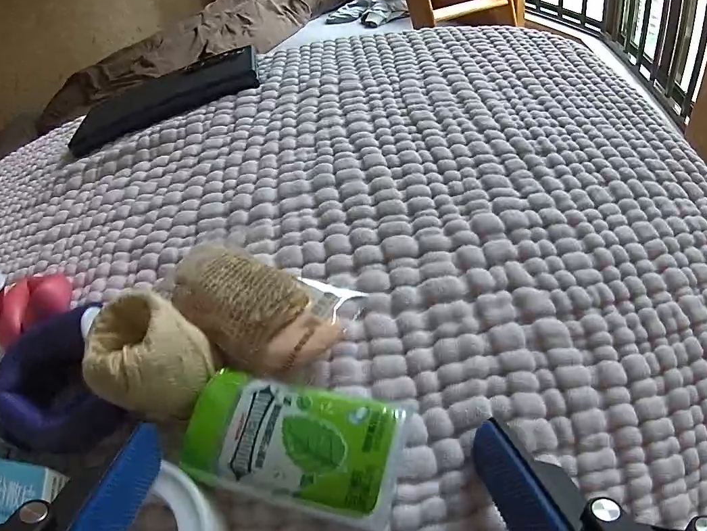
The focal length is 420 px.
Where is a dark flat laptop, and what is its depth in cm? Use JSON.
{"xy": [169, 94], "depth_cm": 26.0}
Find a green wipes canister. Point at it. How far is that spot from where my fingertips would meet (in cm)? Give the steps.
Where the fingertips would meet: at (325, 430), depth: about 12.9 cm
Green wipes canister: at (301, 449), depth: about 10.3 cm
Ahead = object depth - fingertip depth = 10.3 - 12.9 = -2.6 cm
Right of the fingertips: about -0.6 cm
Down from the fingertips: about -0.2 cm
Distance = sqrt(ahead^2 + right^2 + down^2) = sqrt((-2.6)^2 + (-0.6)^2 + (-0.2)^2) = 2.7 cm
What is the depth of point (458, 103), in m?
0.207
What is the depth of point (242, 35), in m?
1.339
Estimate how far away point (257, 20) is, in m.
1.378
